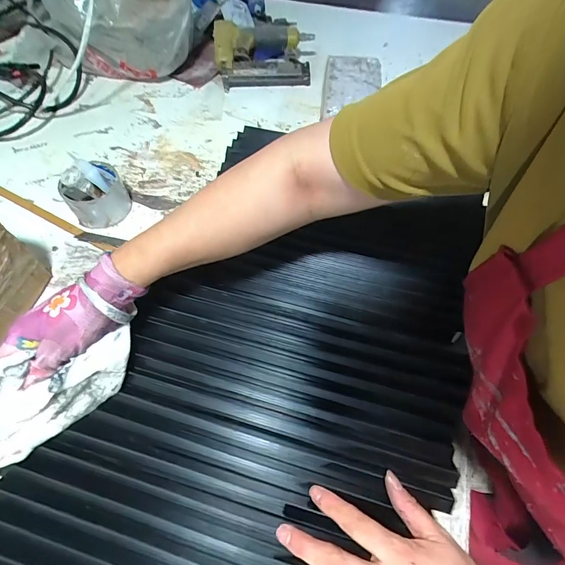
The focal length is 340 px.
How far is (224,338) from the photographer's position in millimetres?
371

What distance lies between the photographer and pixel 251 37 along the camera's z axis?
0.699 metres

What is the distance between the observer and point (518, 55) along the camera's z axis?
0.170m

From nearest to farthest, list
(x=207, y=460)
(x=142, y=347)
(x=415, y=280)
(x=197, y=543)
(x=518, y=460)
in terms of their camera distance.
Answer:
(x=518, y=460) < (x=197, y=543) < (x=207, y=460) < (x=142, y=347) < (x=415, y=280)

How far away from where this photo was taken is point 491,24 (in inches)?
7.21

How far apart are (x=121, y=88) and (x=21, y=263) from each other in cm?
49.0

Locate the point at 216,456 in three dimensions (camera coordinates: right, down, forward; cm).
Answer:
(-6.0, 15.8, 31.4)

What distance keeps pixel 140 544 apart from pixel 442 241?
17.15 inches

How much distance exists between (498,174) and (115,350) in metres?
0.345

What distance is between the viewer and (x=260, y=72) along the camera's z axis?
686 mm

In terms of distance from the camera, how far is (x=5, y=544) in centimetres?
27.7

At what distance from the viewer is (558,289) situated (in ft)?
0.637

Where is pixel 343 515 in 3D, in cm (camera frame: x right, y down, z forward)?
(4.8, 18.3, 27.1)

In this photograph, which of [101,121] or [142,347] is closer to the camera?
[142,347]

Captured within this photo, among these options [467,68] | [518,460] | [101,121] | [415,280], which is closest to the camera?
[467,68]

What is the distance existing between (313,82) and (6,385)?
0.706m

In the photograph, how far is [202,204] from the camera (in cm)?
30.7

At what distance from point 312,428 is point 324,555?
0.310 ft

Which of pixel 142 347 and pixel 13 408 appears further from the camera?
pixel 142 347

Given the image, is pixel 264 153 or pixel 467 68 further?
pixel 264 153

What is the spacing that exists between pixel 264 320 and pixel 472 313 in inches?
8.14

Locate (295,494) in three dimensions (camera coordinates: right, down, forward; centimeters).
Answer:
(1.1, 18.5, 30.1)

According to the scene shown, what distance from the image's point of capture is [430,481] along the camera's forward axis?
306mm
